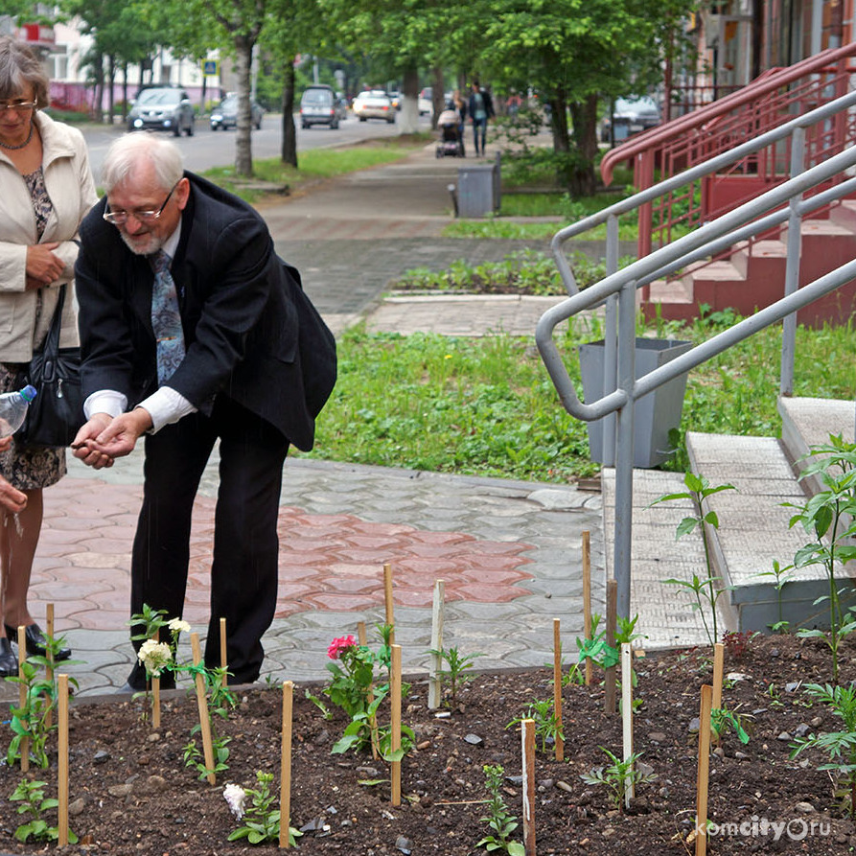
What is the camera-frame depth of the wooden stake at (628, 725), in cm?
299.0
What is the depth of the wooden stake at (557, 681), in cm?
325.6
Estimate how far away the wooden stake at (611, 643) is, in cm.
337.1
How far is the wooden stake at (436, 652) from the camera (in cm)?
351.6
